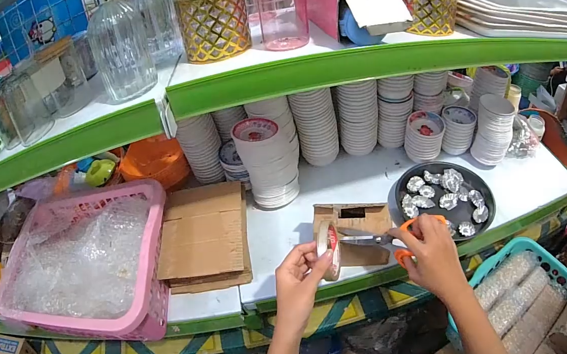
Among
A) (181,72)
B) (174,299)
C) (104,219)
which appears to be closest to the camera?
(181,72)

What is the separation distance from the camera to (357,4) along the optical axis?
0.32 metres

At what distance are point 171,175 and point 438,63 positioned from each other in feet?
1.90

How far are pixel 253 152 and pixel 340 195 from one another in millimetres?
213

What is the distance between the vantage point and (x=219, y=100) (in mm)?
371

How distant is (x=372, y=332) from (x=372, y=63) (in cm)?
74.5

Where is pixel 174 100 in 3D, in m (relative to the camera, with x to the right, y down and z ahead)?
(-0.134, -0.091, 0.353)

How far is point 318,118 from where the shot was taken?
2.096ft

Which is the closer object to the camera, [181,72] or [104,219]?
[181,72]

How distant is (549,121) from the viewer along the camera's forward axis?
89.8 cm

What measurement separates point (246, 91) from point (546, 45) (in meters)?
0.50

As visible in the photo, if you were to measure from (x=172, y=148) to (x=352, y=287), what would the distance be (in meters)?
0.56

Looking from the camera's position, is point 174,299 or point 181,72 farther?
point 174,299

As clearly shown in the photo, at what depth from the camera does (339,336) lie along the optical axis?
78.2 cm

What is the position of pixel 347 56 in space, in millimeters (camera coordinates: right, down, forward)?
(78, -152, 361)

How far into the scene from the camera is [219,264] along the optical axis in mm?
493

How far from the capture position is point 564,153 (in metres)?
0.89

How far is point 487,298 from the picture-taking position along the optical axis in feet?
1.66

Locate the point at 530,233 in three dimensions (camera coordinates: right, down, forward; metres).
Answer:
(0.650, 0.160, 0.618)

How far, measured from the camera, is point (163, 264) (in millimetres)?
507

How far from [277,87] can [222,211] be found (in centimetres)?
29.6

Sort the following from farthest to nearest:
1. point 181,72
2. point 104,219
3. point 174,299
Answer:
point 174,299
point 104,219
point 181,72

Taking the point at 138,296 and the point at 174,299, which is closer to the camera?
the point at 138,296
